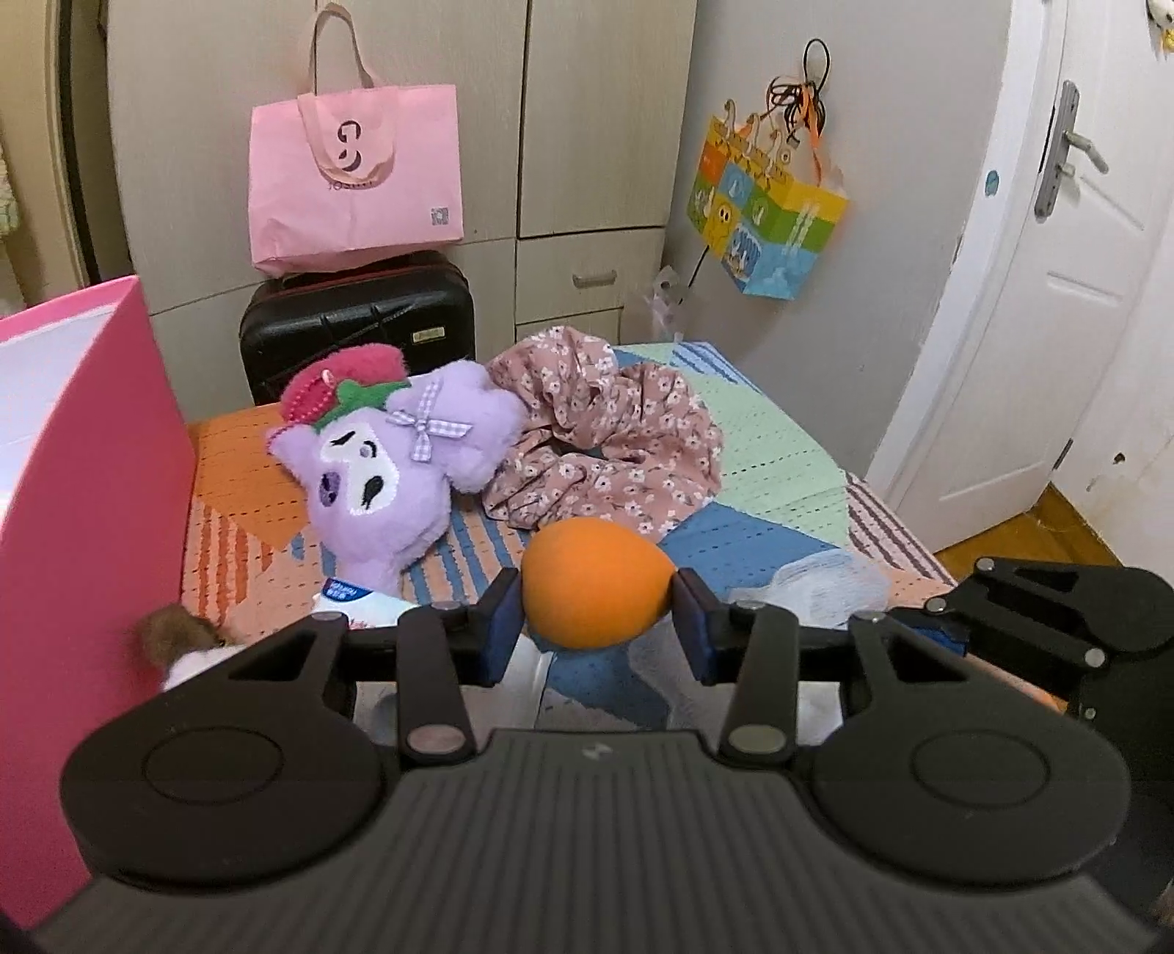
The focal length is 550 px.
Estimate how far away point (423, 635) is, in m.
0.092
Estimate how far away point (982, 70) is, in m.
0.395
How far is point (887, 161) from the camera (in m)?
0.575
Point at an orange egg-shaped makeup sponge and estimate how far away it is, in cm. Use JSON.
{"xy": [596, 584], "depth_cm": 14.2}
